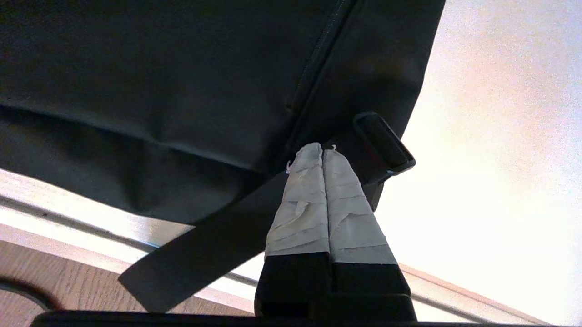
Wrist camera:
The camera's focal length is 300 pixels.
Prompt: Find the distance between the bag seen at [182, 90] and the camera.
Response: The bag seen at [182, 90] sits about 200 mm away.

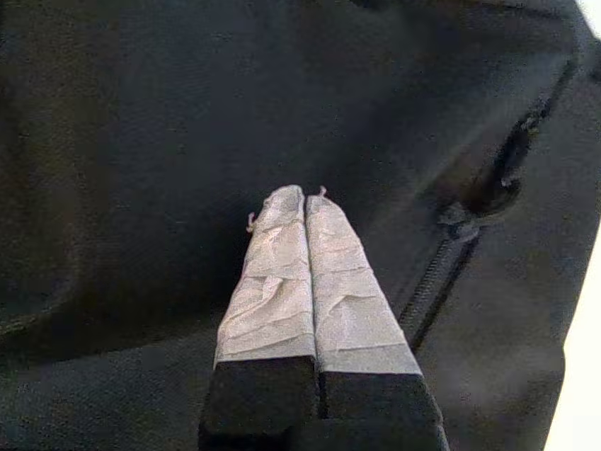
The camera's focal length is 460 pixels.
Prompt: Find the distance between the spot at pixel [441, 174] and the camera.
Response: The spot at pixel [441, 174] sits about 207 mm away.

